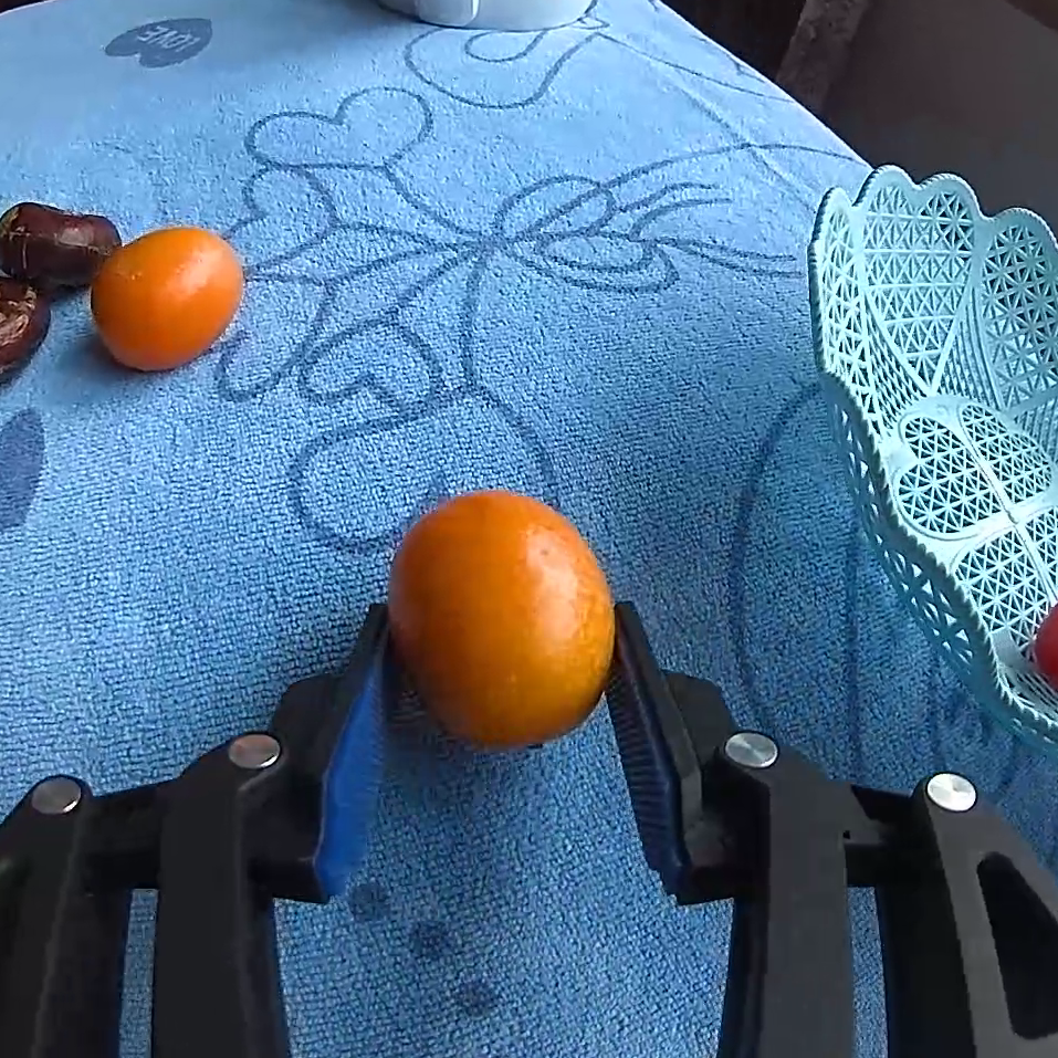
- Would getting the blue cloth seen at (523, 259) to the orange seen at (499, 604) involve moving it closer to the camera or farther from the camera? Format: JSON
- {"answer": "closer"}
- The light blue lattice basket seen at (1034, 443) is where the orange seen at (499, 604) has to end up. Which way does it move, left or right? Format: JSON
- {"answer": "right"}
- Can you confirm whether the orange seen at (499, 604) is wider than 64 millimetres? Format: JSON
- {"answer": false}
